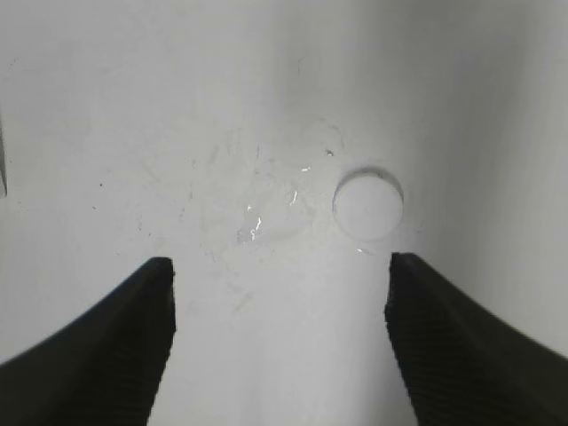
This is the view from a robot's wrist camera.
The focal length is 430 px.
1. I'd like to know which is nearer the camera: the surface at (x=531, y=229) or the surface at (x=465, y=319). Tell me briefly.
the surface at (x=465, y=319)
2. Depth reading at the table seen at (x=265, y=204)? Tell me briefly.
Close to 0.263 meters.
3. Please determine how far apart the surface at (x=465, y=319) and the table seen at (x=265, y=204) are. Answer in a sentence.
The distance is about 0.186 meters.
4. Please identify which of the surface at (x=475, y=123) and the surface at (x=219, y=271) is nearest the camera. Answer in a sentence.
It looks like the surface at (x=475, y=123) is nearer.
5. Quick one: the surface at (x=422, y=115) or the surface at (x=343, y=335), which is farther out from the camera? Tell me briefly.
the surface at (x=343, y=335)
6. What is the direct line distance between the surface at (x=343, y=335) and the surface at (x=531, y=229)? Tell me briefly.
0.125 meters or so.
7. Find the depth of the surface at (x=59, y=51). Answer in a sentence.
The surface at (x=59, y=51) sits about 0.263 meters away.
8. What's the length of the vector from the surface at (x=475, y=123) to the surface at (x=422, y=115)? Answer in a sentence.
I'd say 0.027 meters.
